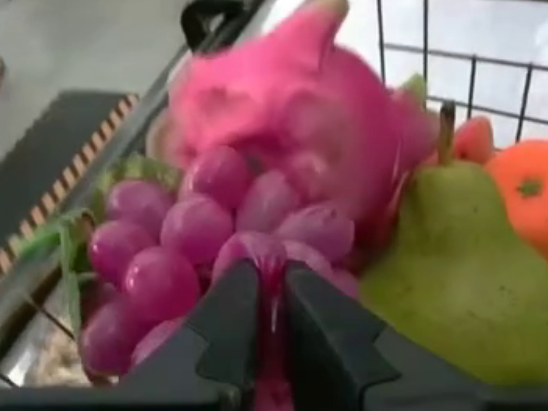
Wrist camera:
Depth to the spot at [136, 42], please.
235.5 cm or so.

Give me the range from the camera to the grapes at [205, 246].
13.8 cm or so.

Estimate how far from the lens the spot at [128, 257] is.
Roughly 14.5 cm from the viewpoint.

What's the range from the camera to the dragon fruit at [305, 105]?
Estimated at 15.4 cm.

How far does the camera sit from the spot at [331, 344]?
7.0 cm, roughly.

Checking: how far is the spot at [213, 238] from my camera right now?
13.9 cm or so.

